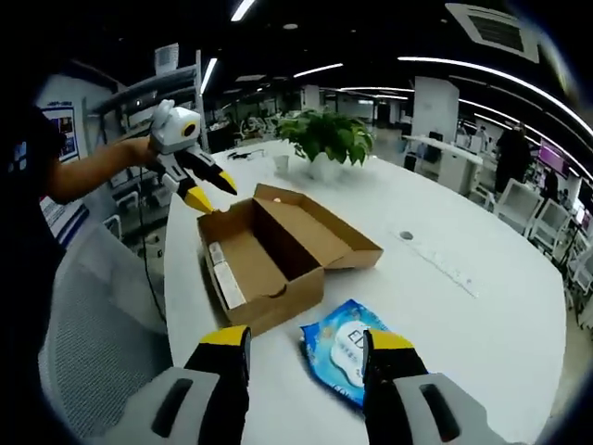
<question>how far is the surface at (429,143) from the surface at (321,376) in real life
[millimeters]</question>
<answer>Just about 3602 mm.</answer>
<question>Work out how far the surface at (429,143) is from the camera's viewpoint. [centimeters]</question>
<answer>Depth: 255.2 cm.</answer>
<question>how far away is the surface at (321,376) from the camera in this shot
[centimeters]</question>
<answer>It's 21.0 cm away.</answer>
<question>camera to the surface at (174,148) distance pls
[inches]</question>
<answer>The surface at (174,148) sits about 9.1 in away.</answer>
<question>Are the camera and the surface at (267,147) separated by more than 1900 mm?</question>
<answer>No.</answer>
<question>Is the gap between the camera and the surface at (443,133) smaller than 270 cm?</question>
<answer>No.</answer>
